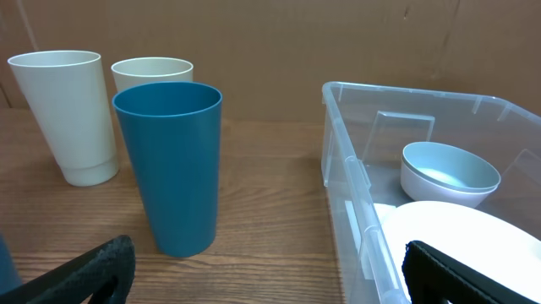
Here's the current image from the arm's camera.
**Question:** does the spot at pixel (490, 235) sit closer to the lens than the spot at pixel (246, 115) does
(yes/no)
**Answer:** yes

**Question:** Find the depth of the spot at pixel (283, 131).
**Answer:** 0.579 m

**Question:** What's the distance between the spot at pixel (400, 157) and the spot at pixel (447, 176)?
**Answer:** 0.076 m

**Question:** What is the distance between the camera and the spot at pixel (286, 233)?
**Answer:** 0.330 m

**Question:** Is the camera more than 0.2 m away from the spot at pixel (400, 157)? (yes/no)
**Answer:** yes

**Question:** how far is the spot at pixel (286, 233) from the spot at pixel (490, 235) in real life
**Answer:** 0.232 m

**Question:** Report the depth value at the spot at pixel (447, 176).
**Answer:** 0.419 m

